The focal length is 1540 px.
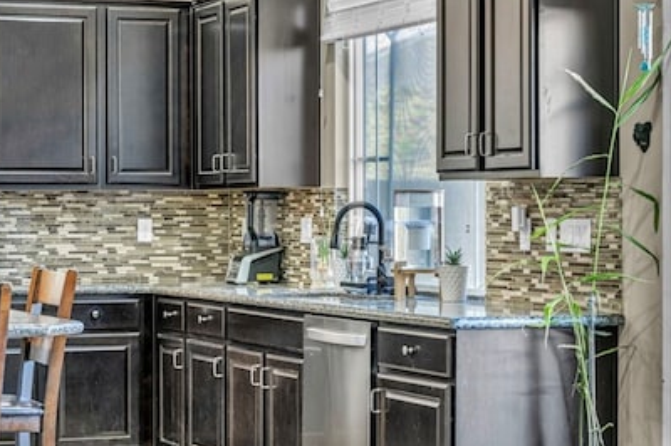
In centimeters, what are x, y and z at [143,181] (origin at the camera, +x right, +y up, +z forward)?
(-98, 21, 779)

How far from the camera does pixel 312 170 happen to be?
24.0 feet

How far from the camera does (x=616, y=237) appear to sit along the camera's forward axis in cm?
516

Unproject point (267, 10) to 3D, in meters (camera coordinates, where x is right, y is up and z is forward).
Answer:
(-0.32, 1.00, 7.25)

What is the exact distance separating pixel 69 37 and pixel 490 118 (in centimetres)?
301

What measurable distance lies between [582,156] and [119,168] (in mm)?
3221

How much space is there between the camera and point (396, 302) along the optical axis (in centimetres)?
575

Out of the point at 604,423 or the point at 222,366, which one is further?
the point at 222,366

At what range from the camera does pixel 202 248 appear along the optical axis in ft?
26.9

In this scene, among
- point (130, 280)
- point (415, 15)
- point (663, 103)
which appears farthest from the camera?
point (130, 280)

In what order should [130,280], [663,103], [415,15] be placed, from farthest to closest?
[130,280] > [415,15] > [663,103]

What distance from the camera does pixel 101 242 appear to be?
799cm

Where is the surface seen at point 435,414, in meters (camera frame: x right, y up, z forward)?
(0.32, -0.62, 4.97)

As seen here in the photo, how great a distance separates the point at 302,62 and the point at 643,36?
8.84ft

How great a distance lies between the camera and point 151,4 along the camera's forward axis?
25.6ft

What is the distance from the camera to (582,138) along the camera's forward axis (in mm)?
5159

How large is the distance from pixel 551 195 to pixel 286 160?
6.47 feet

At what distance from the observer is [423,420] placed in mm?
5038

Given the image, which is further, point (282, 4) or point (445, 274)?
point (282, 4)

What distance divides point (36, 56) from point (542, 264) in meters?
3.42

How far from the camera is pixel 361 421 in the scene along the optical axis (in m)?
5.46

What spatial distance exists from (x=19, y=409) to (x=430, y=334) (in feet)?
4.39

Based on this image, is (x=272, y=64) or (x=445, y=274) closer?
(x=445, y=274)
